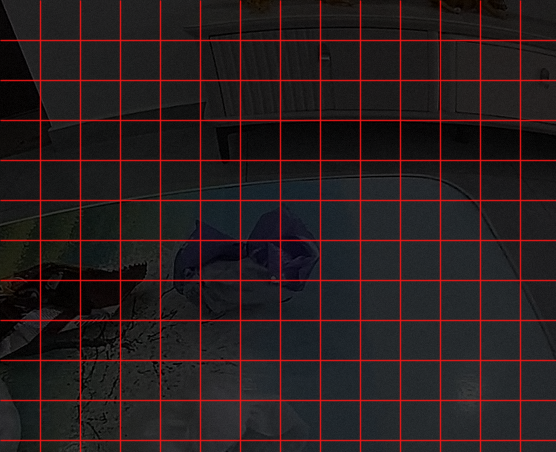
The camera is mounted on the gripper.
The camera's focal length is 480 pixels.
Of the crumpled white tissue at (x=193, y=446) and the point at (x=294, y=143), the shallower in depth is the crumpled white tissue at (x=193, y=446).
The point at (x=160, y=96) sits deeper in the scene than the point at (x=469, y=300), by 134.6 centimeters.
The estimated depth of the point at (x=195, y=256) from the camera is 21.2 centimeters.
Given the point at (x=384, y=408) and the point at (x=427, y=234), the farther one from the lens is the point at (x=427, y=234).
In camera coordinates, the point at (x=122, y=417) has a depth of 17.6 centimeters.
